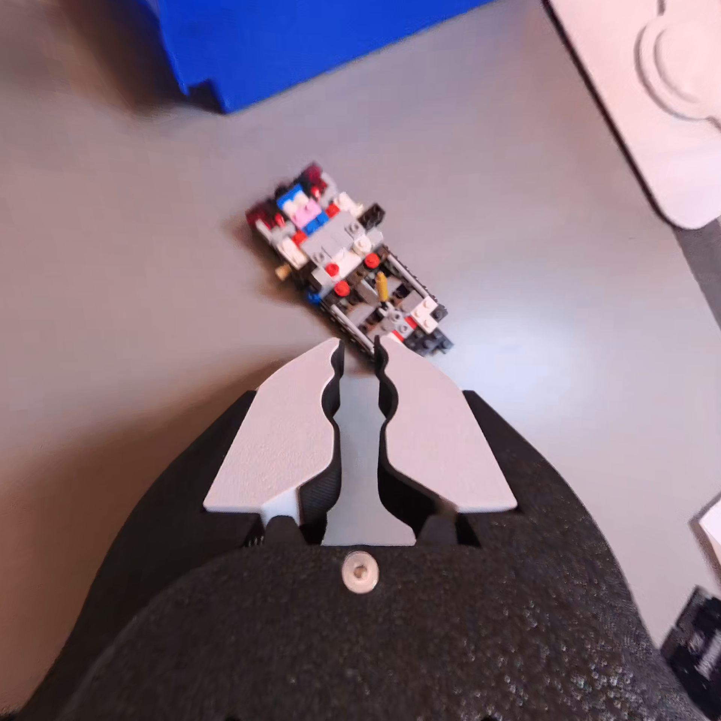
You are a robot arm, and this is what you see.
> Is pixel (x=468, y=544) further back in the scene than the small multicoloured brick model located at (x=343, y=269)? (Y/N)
N
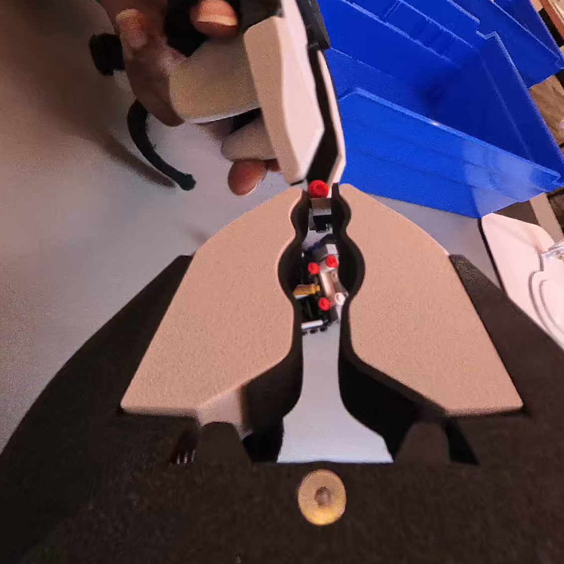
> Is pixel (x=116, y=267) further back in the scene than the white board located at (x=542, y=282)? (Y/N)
N
